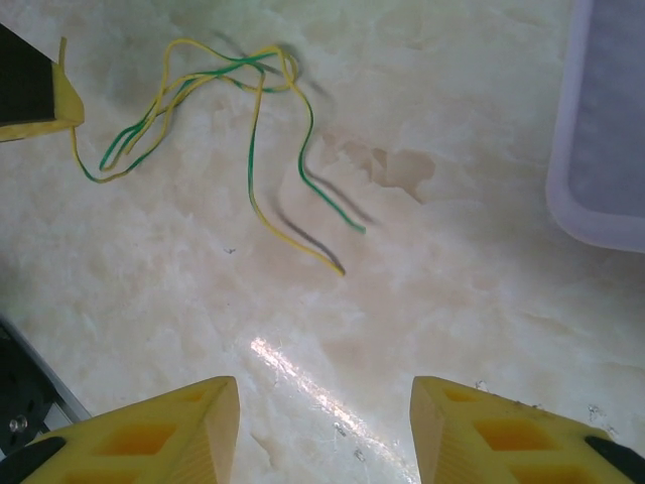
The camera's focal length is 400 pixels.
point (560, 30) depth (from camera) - 8 inches
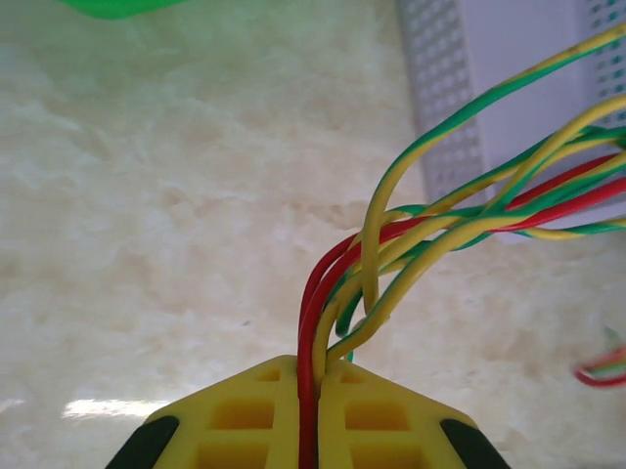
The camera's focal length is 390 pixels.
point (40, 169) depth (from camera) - 10 inches
